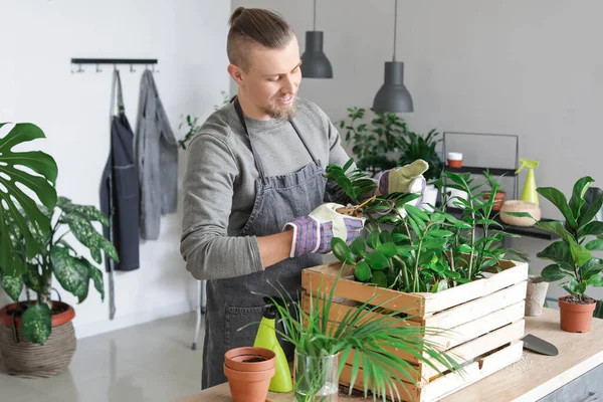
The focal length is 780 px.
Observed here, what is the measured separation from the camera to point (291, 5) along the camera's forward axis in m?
5.34

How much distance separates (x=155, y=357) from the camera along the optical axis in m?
4.73

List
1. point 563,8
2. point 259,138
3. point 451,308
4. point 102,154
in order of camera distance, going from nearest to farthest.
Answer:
1. point 451,308
2. point 259,138
3. point 563,8
4. point 102,154

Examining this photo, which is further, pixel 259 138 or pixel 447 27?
pixel 447 27

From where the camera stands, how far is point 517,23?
417 centimetres

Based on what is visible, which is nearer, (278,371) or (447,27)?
(278,371)

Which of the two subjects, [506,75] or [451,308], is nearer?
[451,308]

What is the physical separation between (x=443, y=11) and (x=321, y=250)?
290 centimetres

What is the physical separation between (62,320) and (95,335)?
73 centimetres

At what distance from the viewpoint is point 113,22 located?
16.1 ft

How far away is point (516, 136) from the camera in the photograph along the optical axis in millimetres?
4223

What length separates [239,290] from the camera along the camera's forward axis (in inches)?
87.0

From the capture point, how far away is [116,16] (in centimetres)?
492

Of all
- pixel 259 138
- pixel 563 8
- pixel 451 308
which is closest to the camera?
pixel 451 308

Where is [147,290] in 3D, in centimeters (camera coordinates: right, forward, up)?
(-105, 536, -61)

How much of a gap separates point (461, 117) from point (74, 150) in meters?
2.33

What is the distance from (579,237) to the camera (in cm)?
228

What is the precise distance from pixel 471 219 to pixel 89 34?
350cm

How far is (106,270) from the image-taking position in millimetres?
5074

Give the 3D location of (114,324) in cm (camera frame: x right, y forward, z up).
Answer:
(-124, 517, -81)

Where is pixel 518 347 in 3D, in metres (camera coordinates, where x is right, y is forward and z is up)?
(0.55, 1.98, -0.37)

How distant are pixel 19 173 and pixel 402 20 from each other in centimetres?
259

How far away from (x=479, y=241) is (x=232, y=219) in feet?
2.31
